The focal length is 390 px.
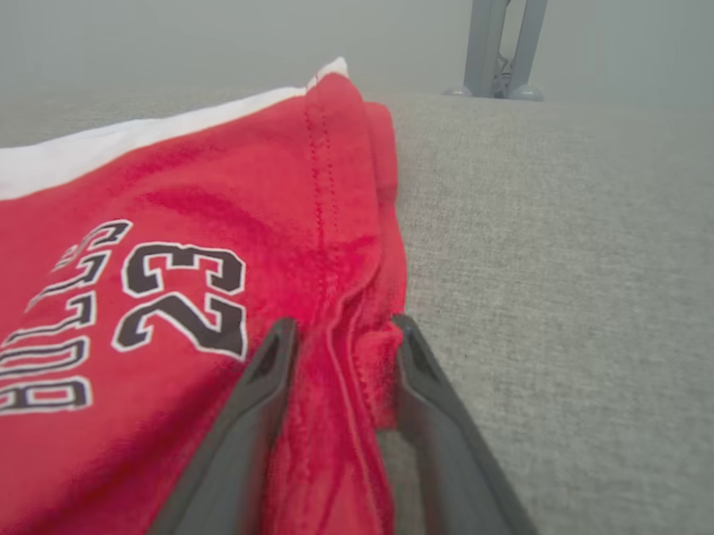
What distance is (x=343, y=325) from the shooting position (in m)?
0.100

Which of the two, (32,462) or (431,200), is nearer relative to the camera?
(32,462)

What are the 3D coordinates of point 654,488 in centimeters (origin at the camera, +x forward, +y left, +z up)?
(7.4, -5.8, -4.3)

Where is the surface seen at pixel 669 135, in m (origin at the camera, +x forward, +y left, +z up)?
(0.166, -0.128, 0.054)

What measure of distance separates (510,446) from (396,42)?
476 millimetres

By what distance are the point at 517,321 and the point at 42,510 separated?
0.365 feet

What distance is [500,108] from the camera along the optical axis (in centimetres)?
19.4

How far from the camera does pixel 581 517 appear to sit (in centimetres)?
7.1

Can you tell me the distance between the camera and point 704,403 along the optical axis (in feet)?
0.279

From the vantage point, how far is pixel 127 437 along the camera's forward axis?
0.244 feet

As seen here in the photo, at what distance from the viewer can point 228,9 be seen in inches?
18.35

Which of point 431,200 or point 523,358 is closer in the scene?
point 523,358

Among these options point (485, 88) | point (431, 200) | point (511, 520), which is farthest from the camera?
point (485, 88)

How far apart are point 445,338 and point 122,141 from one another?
0.445ft

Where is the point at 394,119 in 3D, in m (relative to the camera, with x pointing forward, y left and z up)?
(0.188, -0.017, 0.069)

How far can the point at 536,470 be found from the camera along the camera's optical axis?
0.254 ft

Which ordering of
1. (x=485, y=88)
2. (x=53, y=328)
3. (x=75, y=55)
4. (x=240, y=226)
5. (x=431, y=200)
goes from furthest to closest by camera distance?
(x=75, y=55)
(x=485, y=88)
(x=431, y=200)
(x=240, y=226)
(x=53, y=328)

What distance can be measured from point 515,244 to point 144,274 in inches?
4.20

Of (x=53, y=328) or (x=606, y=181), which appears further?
(x=606, y=181)

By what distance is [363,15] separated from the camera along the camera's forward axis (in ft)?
1.454

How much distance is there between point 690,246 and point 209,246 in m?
0.142

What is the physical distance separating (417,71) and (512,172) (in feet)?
1.244

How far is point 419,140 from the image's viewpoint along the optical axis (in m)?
0.172
